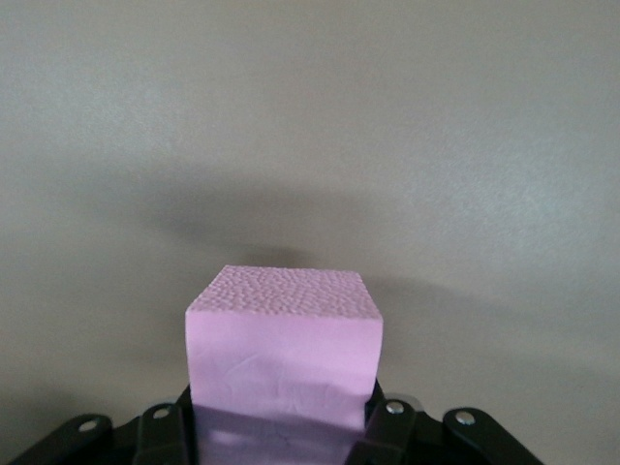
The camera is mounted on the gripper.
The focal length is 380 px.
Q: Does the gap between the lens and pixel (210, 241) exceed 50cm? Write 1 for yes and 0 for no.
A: 0
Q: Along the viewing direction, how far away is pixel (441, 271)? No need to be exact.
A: 23cm.
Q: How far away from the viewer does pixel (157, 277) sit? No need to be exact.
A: 25cm.
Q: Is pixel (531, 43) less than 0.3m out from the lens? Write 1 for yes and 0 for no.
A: 1
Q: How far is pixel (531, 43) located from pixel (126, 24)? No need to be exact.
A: 25cm.
